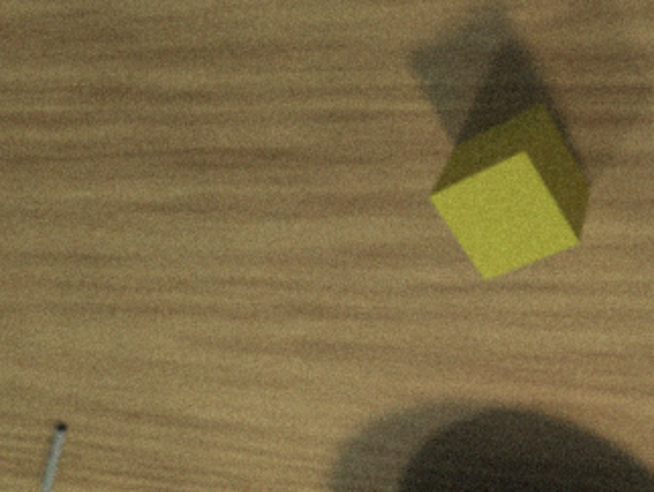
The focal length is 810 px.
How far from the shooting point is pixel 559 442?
0.963 ft

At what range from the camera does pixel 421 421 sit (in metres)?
0.313

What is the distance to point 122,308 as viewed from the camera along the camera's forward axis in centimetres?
33.7

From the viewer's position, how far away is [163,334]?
338 millimetres
